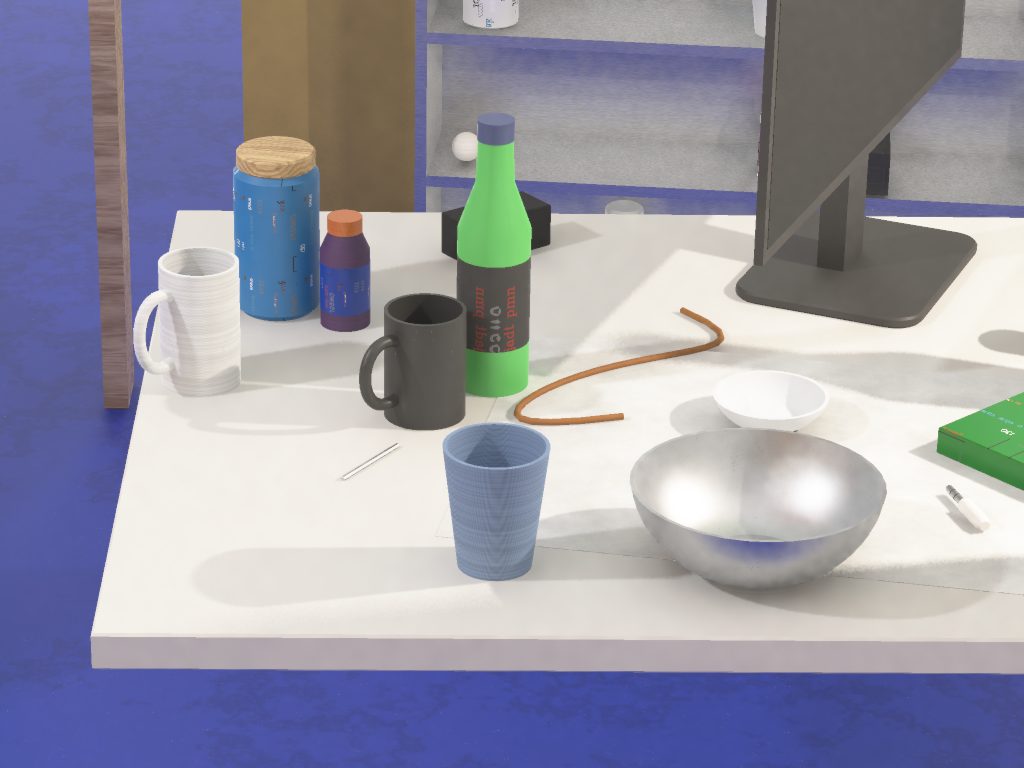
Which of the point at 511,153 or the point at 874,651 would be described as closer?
the point at 874,651

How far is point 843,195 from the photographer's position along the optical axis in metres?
2.87

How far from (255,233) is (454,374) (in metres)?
0.27

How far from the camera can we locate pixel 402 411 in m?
2.61

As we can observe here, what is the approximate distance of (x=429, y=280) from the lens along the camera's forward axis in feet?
9.49

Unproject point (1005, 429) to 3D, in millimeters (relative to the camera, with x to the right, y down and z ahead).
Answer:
(390, 36, 2577)

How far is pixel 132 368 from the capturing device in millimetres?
4272

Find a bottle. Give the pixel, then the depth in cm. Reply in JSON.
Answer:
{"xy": [345, 273], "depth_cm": 276.4}

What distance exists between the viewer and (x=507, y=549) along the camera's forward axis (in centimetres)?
236.9

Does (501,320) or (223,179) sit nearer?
(501,320)

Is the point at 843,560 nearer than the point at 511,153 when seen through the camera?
Yes

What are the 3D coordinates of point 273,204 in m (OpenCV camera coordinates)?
(-0.201, -0.152, 2.754)

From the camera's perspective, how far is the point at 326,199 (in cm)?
468.8

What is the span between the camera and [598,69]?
4.51m

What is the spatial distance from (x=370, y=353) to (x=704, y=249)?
1.644 ft

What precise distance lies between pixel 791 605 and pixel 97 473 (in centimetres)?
184.6

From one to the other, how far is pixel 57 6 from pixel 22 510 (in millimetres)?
1960

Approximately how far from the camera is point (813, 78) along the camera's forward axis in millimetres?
2671
